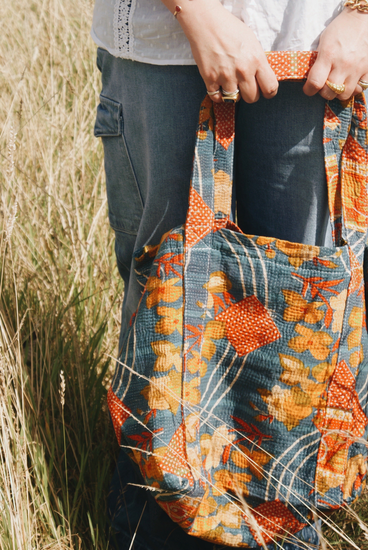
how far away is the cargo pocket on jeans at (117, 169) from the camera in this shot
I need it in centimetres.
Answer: Approximately 84.2 cm.
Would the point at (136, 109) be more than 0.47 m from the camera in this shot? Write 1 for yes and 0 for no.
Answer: 1
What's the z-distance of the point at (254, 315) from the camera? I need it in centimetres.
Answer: Approximately 75.0 cm.
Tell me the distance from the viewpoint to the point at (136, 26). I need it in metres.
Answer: Approximately 0.723 m.
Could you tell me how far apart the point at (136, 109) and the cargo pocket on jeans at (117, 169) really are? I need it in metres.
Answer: Approximately 0.104 m.
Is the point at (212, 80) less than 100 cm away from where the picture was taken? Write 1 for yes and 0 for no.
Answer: 1
